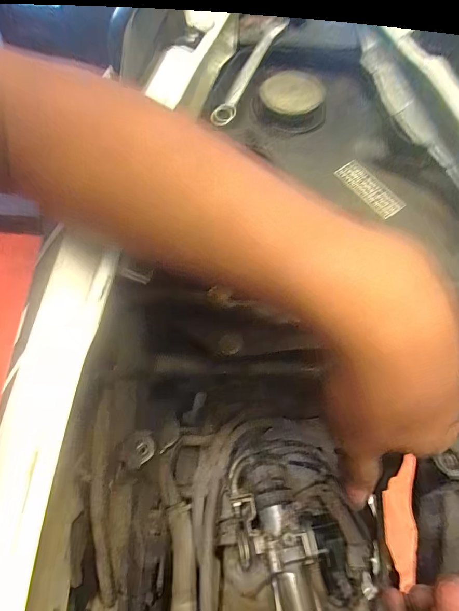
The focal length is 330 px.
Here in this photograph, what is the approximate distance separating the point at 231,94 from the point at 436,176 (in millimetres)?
183

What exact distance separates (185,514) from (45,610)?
0.545 feet

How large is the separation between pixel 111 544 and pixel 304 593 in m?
0.20

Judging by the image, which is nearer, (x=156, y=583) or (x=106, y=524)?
(x=106, y=524)

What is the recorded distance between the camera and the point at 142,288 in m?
0.25

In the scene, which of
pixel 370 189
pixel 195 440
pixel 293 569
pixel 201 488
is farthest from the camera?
pixel 195 440

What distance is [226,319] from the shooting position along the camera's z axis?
0.26m

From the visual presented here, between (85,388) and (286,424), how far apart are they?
0.861 feet

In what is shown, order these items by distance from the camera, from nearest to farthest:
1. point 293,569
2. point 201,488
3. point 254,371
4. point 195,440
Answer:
point 254,371 → point 293,569 → point 201,488 → point 195,440

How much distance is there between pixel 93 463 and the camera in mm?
269

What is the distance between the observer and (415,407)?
0.433 feet

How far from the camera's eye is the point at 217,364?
0.29m

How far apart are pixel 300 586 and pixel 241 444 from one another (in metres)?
0.15

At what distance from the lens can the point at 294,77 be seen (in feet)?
1.08

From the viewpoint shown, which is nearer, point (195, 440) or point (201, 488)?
point (201, 488)

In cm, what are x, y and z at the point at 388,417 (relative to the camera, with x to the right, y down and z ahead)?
(6.4, 4.5, 13.5)

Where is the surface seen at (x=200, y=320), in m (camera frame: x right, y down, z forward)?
(-0.023, 0.012, 0.262)

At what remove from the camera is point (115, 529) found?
10.51 inches

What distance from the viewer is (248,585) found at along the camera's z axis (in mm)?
370

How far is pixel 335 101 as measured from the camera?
31.0 centimetres

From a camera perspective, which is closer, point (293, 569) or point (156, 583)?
point (293, 569)

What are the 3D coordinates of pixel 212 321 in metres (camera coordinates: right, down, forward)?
(-0.014, 0.013, 0.262)
